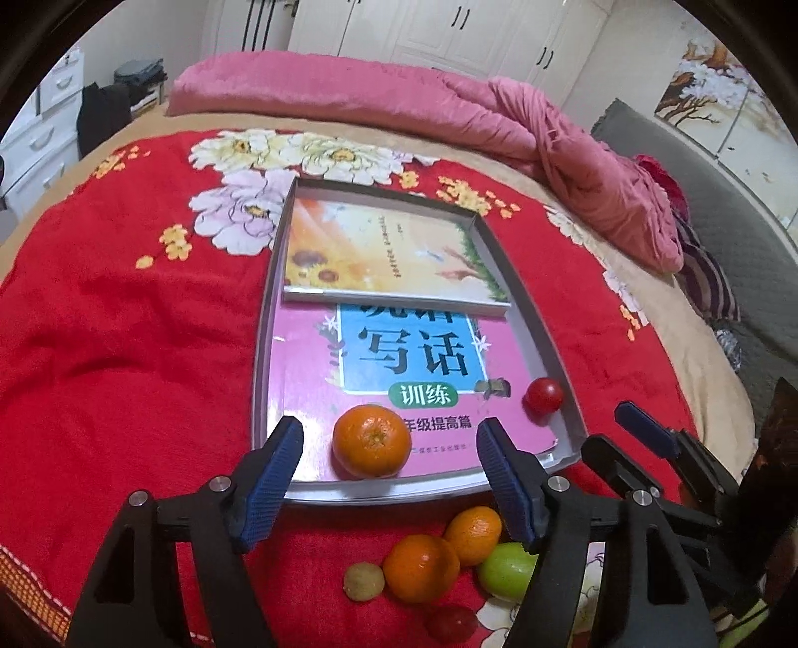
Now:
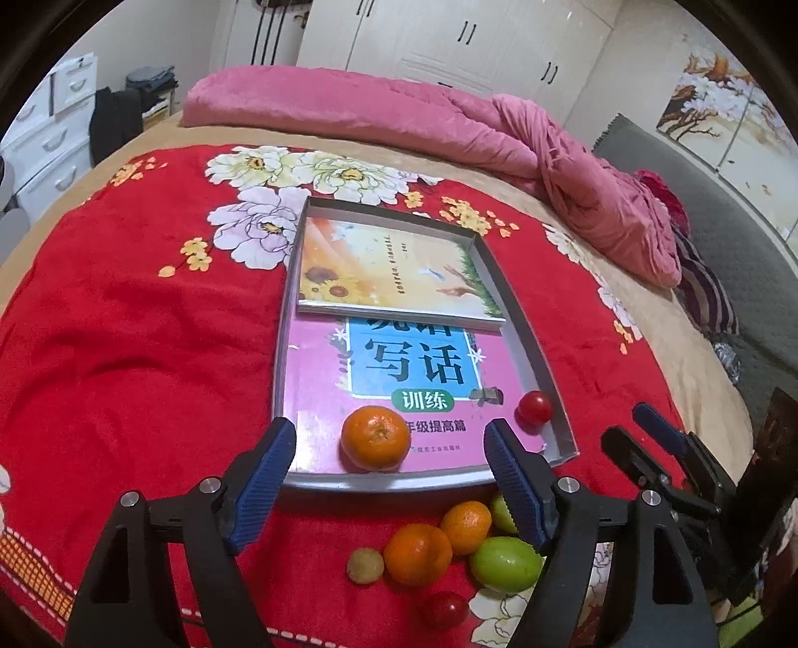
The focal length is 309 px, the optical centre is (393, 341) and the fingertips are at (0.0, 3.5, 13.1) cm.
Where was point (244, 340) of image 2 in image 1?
[225, 332]
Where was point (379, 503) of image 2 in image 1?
[377, 513]
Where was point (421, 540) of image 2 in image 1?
[424, 552]
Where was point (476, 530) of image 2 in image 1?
[485, 539]
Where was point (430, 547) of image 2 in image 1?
[436, 559]
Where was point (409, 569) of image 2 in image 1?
[413, 584]
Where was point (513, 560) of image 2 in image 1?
[524, 569]
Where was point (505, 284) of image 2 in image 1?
[509, 266]
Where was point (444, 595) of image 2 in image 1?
[451, 608]
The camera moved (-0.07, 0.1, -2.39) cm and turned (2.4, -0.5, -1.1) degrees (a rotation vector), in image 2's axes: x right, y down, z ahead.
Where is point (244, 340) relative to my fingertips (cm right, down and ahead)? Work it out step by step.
Match in image 1: (225, 332)
Lens distortion: too large to triangulate
Depth by eye ≈ 21.5 cm
Right of the camera ≈ -11.3 cm
Down from the camera ≈ -0.1 cm
From the fingertips = (right, down, depth) - fingertips = (-11.3, -0.1, 21.5) - (0.0, 3.5, 13.1) = (-11.3, -3.6, 8.4) cm
Between the fingers? no
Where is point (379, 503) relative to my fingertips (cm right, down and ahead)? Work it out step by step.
Match in image 1: (377, 513)
Lens distortion: large, but it has little effect on this depth
With the camera's turn undone = (377, 513) rotated by (-2.4, 0.5, 1.1) degrees = (376, 530)
Parallax in y = 530 - 503 = 27 px
Pixels from centre = 530 - 341 = 189 px
Depth = (focal length · move down - pixels from centre · move ahead) / parallax = (309 · 0.1 - 189 · (-2.39)) / 27 = (30.9 - (-451.71)) / 27 = 482.61 / 27 = 17.9 cm
Right of the camera ≈ -0.9 cm
Down from the camera ≈ 10.5 cm
From the fingertips = (right, down, depth) - fingertips = (-0.9, 10.5, 17.9) - (0.0, 3.5, 13.1) = (-0.9, 7.0, 4.8) cm
Between the fingers? no
